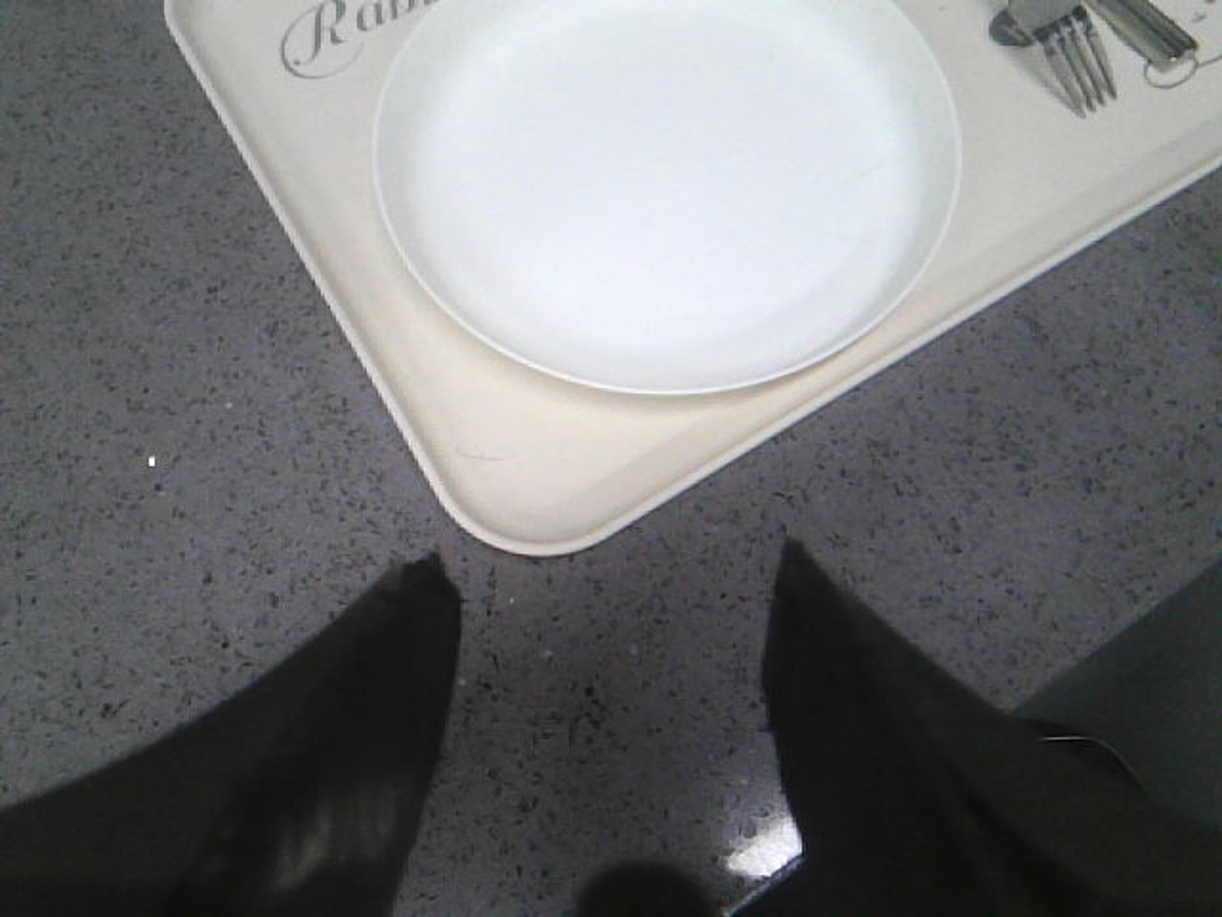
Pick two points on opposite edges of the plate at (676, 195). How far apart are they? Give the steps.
Physical size ≈ 17.9 cm
Opposite edges: (379, 196), (955, 196)
Size in pixels = 955 − 379 = 576 px
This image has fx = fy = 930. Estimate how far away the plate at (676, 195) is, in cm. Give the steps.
Depth = focal length × physical size / size in pixels = 930 × 17.9 / 576 = 28.9 cm
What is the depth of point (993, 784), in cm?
7.3
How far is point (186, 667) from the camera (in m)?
0.26
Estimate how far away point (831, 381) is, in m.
0.28
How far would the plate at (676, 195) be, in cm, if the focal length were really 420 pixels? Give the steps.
Depth = focal length × physical size / size in pixels = 420 × 17.9 / 576 = 13.1 cm
